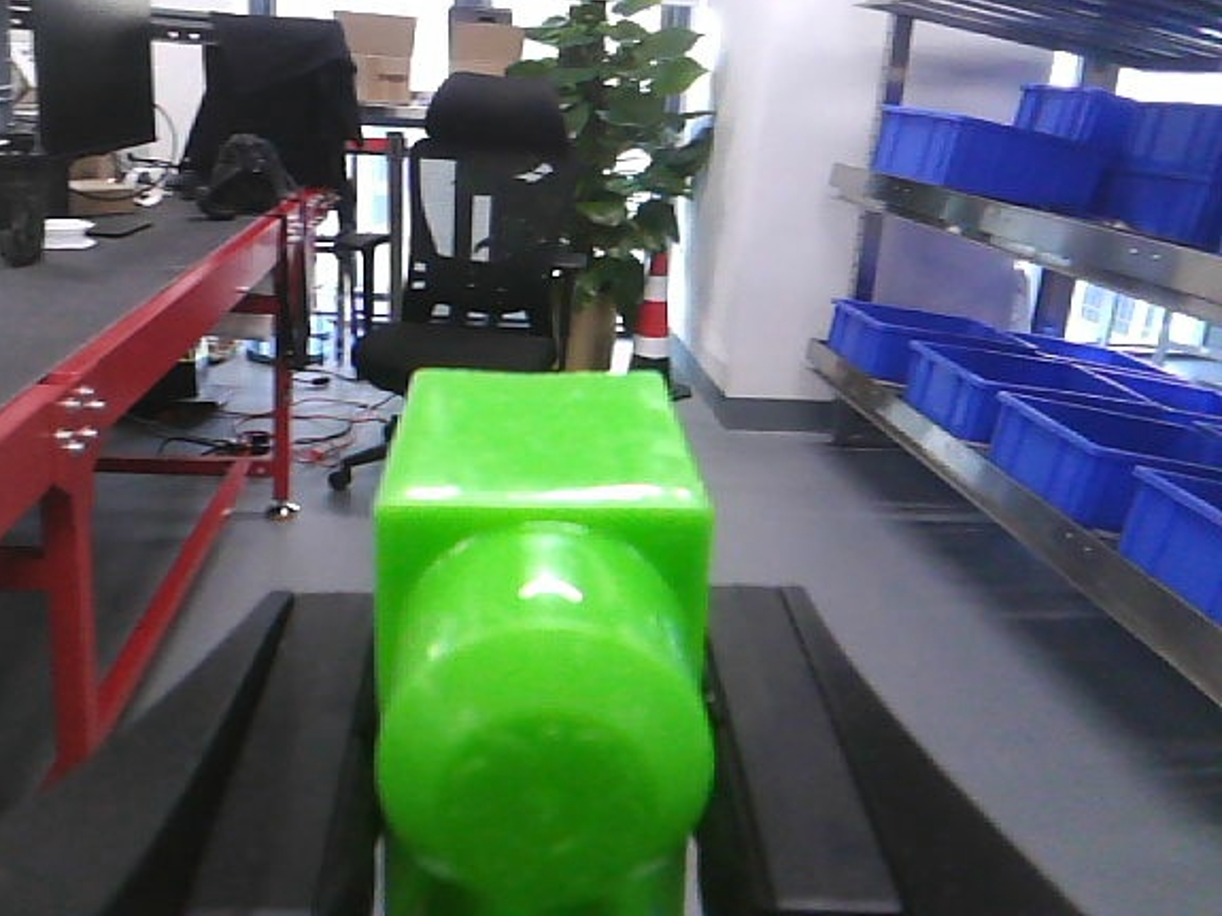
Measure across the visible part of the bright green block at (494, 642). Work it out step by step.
Physical size ≈ 2.8 cm
Edges: (378, 644), (707, 641)
Size in pixels = √((707 − 378)² + (644 − 641)²) = 329 px
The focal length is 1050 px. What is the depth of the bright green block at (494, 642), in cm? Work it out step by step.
Depth = focal length × physical size ÷ size in pixels = 1050 × 2.8 ÷ 329 = 8.9 cm
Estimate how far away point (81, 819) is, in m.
0.075
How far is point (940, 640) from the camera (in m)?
2.141
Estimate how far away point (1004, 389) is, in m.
2.210
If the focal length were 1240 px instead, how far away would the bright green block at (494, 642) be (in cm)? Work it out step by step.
Depth = focal length × physical size ÷ size in pixels = 1240 × 2.8 ÷ 329 = 10.6 cm
